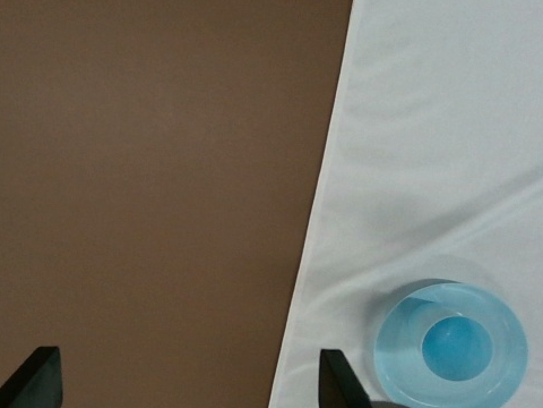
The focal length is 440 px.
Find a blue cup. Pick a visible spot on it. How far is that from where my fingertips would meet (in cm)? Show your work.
Where the fingertips would meet: at (189, 373), depth ~ 16.4 cm
Blue cup: at (451, 347), depth ~ 52.5 cm
Ahead = object depth - fingertip depth = 52.5 - 16.4 = 36.1 cm
Right of the fingertips ~ 29.4 cm
Down from the fingertips ~ 10.6 cm
Total distance = sqrt(ahead**2 + right**2 + down**2) = sqrt(36.1**2 + 29.4**2 + 10.6**2) = 47.7 cm
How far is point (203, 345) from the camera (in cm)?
60.0
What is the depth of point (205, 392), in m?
0.607
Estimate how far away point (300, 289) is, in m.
0.578
